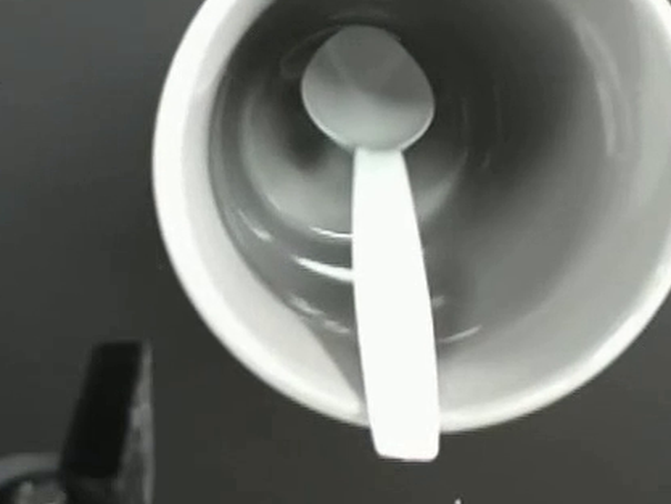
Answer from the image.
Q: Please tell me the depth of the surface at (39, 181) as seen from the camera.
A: 306 millimetres.
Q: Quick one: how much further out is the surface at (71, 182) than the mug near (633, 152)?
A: 103 millimetres.
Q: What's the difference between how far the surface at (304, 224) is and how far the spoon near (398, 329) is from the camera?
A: 106 millimetres.
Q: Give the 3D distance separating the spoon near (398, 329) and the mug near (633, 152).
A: 50 millimetres.
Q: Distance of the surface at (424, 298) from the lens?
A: 206 millimetres.
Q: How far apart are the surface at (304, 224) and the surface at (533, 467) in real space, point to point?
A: 94 millimetres.
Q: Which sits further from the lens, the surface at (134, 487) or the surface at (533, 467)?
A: The surface at (533, 467).
